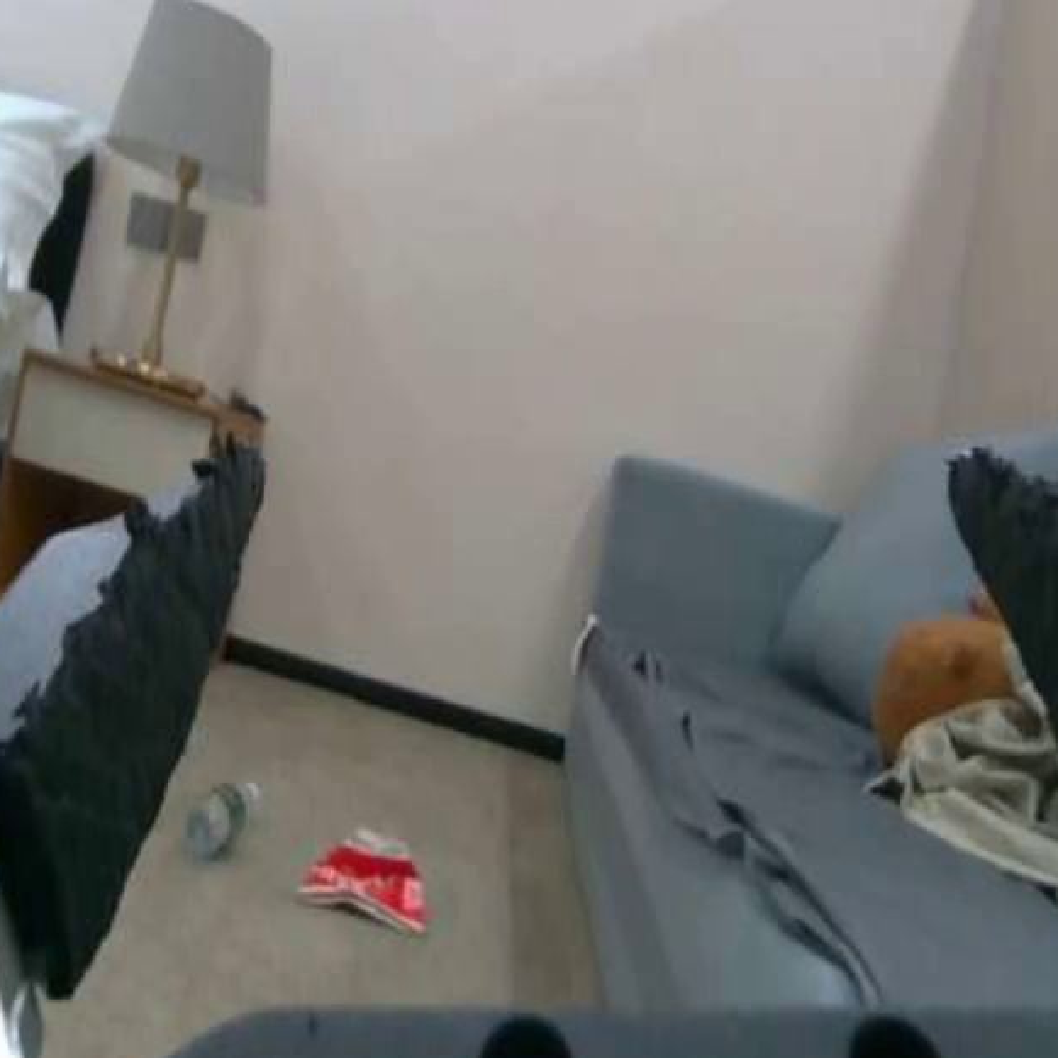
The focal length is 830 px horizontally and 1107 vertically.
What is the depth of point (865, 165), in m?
2.060
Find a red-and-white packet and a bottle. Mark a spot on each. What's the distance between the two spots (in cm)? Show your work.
Red-and-white packet: pixel (367, 875), depth ≈ 114.9 cm
Bottle: pixel (226, 807), depth ≈ 114.3 cm
Difference across the image ≈ 20.7 cm
Depth difference = 114.9 - 114.3 = 0.6 cm
Total distance = sqrt(difference across the image^2 + depth difference^2) = sqrt(20.7^2 + 0.6^2) = 20.7 cm
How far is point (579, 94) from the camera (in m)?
2.025
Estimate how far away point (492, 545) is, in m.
2.002
